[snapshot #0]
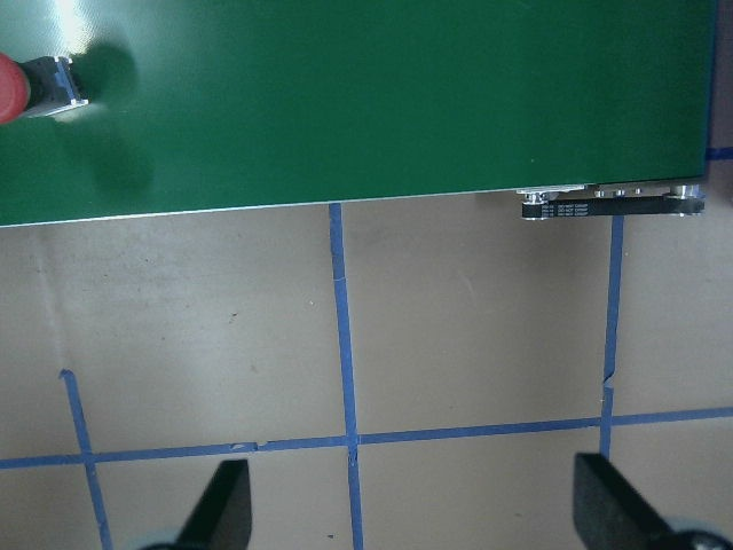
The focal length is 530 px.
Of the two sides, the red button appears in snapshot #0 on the left.
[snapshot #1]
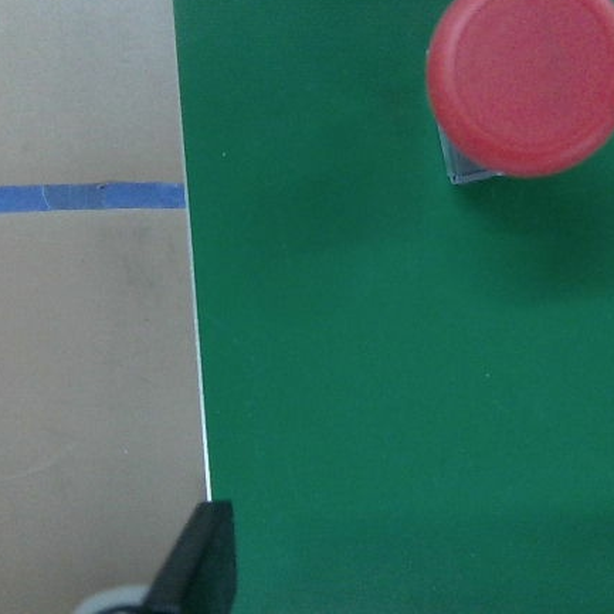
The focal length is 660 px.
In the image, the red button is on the right.
